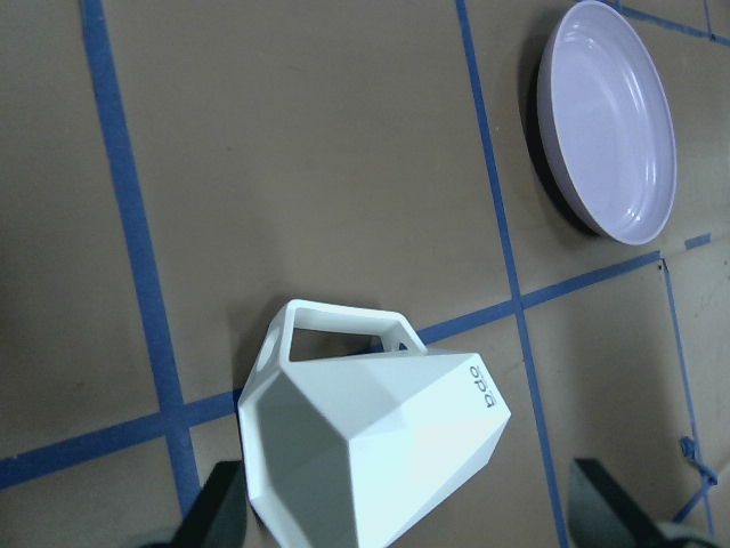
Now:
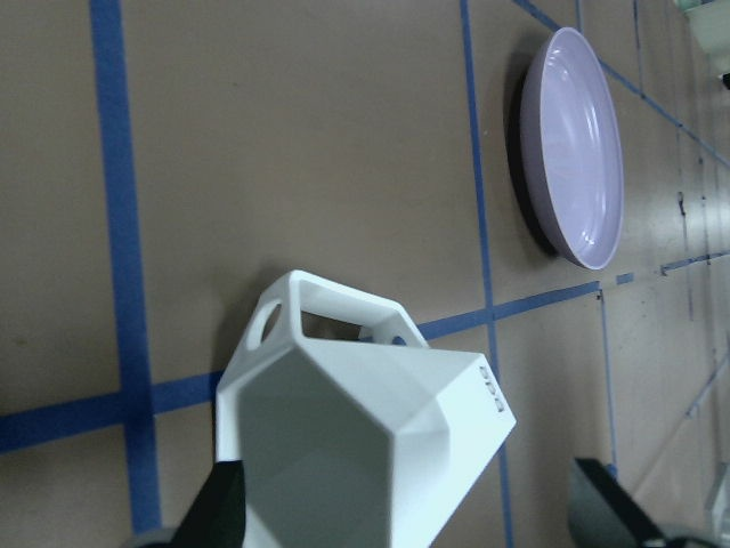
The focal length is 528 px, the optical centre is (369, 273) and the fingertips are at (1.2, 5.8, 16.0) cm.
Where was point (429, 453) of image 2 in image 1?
[390, 453]
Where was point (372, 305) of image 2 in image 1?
[372, 319]
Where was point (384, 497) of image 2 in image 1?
[346, 492]
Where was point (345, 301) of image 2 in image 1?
[345, 319]
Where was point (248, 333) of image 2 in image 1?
[259, 356]
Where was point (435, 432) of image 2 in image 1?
[397, 435]
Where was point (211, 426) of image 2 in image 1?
[238, 433]
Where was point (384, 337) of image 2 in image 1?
[391, 344]
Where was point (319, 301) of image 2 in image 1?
[321, 322]
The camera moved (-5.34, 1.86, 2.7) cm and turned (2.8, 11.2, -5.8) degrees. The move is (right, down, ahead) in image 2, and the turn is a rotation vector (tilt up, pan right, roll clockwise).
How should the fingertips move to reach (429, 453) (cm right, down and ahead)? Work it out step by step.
In image 1: (390, 453)
Lens distortion: small
Without the rotation = (390, 453) rotated by (-2.8, -11.2, 5.8) degrees = (265, 481)
Disparity in x = 265 − 429 = -164 px
Pixels from centre = 265 − 369 = -104 px
Depth = (focal length × move right − pixels from centre × move ahead) ÷ disparity = (528 × (-5.34) − (-104) × 2.7) ÷ (-164) = (-2819.52 − (-280.8)) ÷ (-164) = -2538.72 ÷ (-164) = 15.5 cm
Right of the camera = (x − centre x) × depth ÷ focal length = (429 − 369) × 15.5 ÷ 528 = 1.8 cm
Down from the camera = (y − centre y) × depth ÷ focal length = (453 − 273) × 15.5 ÷ 528 = 5.3 cm
From the fingertips = (right, down, depth) − fingertips = (1.8, 5.3, 15.5) − (1.2, 5.8, 16.0) = (0.6, -0.5, -0.5) cm
Would closing now pinch that exact spot? yes
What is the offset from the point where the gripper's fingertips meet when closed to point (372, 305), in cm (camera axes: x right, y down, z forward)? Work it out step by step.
In image 1: (372, 319)
Lens distortion: small
Without the rotation = (372, 319) rotated by (-2.8, -11.2, 5.8) degrees = (261, 341)
Disparity in x = 261 − 372 = -111 px
Pixels from centre = 261 − 369 = -108 px
Depth = (focal length × move right − pixels from centre × move ahead) ÷ disparity = (528 × (-5.34) − (-108) × 2.7) ÷ (-111) = (-2819.52 − (-291.6)) ÷ (-111) = -2527.92 ÷ (-111) = 22.8 cm
Right of the camera = (x − centre x) × depth ÷ focal length = (372 − 369) × 22.8 ÷ 528 = 0.1 cm
Down from the camera = (y − centre y) × depth ÷ focal length = (305 − 273) × 22.8 ÷ 528 = 1.4 cm
From the fingertips = (right, down, depth) − fingertips = (0.1, 1.4, 22.8) − (1.2, 5.8, 16.0) = (-1.1, -4.4, 6.8) cm
Would closing now pinch that exact spot? no
